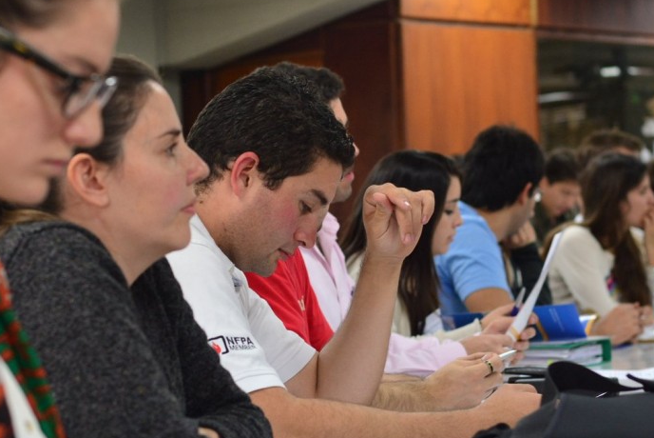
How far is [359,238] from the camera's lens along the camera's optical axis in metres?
3.87

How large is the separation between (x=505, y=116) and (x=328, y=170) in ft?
19.4

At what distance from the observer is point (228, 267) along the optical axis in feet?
7.08

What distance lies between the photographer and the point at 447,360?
9.62 feet

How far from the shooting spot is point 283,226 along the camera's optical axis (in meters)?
2.24

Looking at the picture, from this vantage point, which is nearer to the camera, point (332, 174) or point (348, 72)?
point (332, 174)

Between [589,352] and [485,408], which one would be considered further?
[589,352]

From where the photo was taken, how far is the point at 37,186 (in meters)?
1.04

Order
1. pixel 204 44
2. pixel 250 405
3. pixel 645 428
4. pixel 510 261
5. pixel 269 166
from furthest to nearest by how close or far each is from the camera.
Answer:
pixel 204 44
pixel 510 261
pixel 269 166
pixel 250 405
pixel 645 428

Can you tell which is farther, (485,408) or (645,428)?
(485,408)

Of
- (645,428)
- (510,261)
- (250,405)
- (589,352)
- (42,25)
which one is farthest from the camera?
(510,261)

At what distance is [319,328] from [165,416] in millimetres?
1521

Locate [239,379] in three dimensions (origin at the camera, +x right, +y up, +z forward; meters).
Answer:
(-0.14, -0.25, 1.91)

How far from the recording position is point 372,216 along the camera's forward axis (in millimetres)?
2520

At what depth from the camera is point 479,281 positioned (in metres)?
4.19

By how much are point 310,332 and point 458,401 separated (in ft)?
1.96

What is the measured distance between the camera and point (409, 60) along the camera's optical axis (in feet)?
24.0

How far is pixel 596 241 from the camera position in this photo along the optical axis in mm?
4850

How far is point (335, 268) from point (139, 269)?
1.77m

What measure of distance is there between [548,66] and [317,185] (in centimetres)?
645

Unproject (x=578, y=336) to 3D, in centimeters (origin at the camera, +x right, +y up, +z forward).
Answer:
(70, -33, 340)

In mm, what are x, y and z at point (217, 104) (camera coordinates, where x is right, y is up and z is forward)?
(-208, 217, 2319)

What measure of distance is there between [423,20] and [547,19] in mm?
1328
